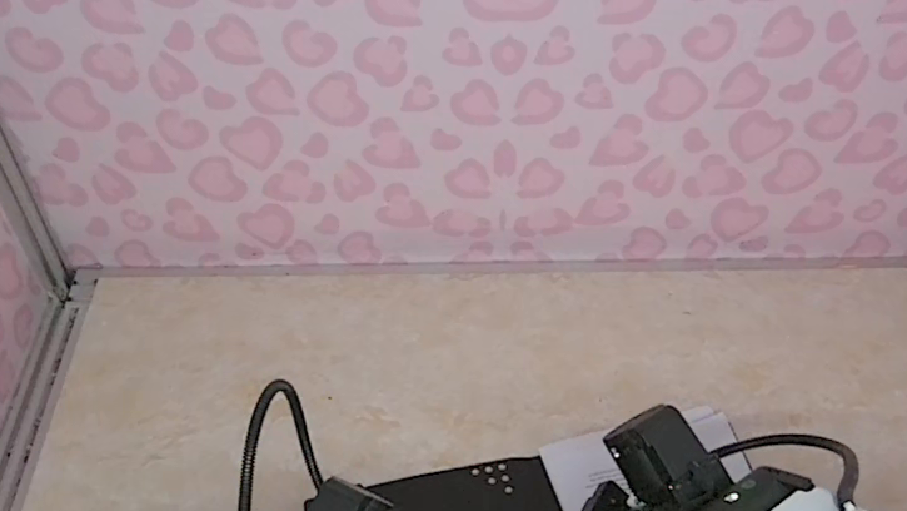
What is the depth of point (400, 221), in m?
1.213
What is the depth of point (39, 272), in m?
1.231
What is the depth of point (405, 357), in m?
1.140
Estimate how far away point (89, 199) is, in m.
1.186
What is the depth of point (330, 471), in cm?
104.7
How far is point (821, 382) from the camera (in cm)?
111.5
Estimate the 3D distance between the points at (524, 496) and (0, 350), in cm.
66.9
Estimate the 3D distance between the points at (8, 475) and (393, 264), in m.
0.536
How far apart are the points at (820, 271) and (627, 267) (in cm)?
25.2
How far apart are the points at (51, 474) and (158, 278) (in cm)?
30.8
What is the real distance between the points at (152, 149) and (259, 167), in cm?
12.8
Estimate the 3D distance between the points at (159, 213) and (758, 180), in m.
0.760
